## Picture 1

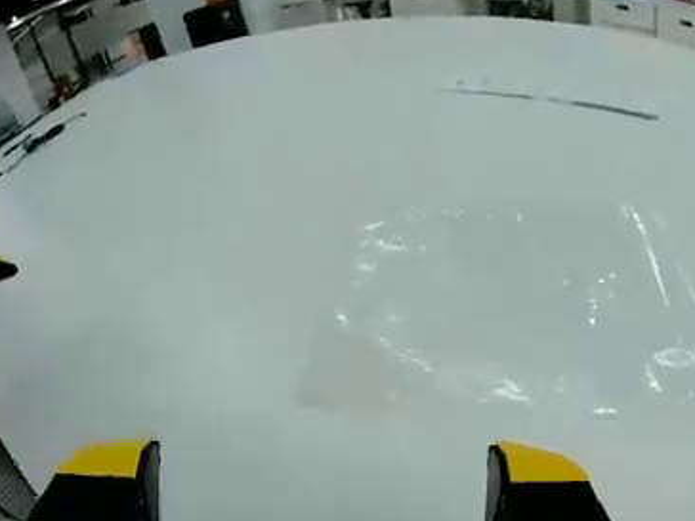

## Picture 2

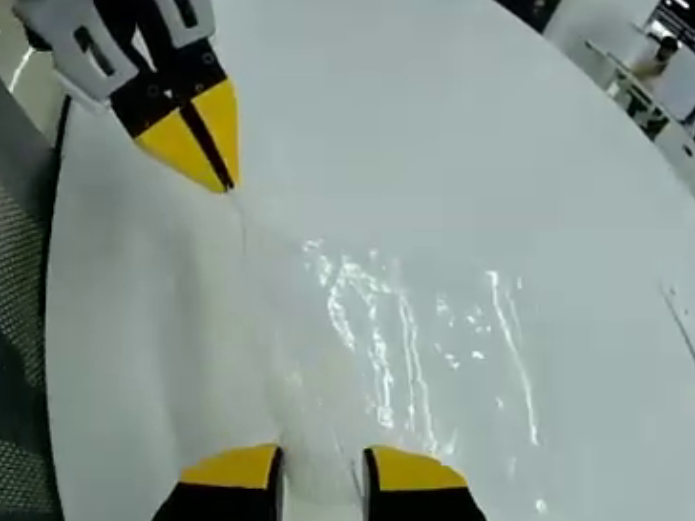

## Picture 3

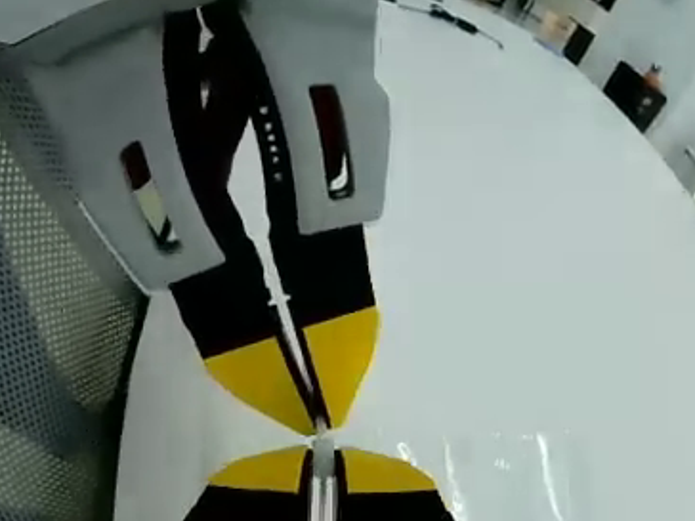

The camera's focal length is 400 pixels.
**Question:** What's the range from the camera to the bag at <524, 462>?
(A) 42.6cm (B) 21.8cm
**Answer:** (B) 21.8cm

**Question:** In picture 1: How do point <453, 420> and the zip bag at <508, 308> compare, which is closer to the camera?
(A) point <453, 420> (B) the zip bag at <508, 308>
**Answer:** (A) point <453, 420>

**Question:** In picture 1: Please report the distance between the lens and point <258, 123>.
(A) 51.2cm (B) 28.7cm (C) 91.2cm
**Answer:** (A) 51.2cm

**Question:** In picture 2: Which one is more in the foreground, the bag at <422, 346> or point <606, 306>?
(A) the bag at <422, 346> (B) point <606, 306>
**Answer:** (A) the bag at <422, 346>

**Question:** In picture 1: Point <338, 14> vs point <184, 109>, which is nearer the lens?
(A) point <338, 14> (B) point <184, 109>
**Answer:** (B) point <184, 109>

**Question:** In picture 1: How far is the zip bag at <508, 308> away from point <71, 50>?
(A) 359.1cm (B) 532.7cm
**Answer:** (B) 532.7cm

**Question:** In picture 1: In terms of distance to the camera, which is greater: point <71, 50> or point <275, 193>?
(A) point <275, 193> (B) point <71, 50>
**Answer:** (B) point <71, 50>

